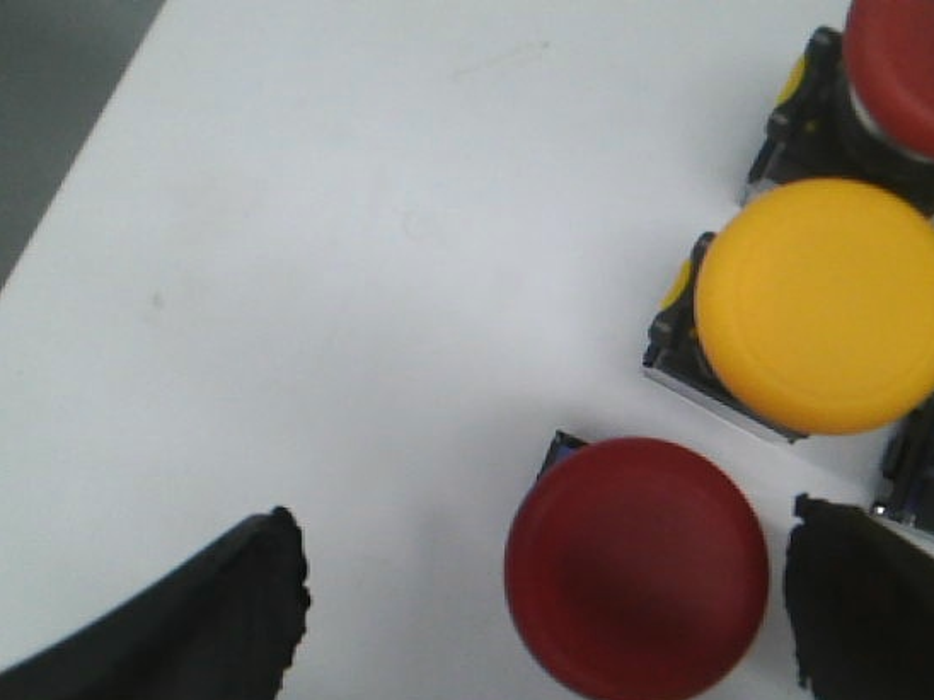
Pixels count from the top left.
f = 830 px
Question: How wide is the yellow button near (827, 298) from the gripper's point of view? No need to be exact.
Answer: About 37 millimeters, judging by the image.

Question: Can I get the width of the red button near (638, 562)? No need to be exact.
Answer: 38 millimeters

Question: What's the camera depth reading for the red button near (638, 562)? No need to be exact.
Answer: That's 120 millimeters.

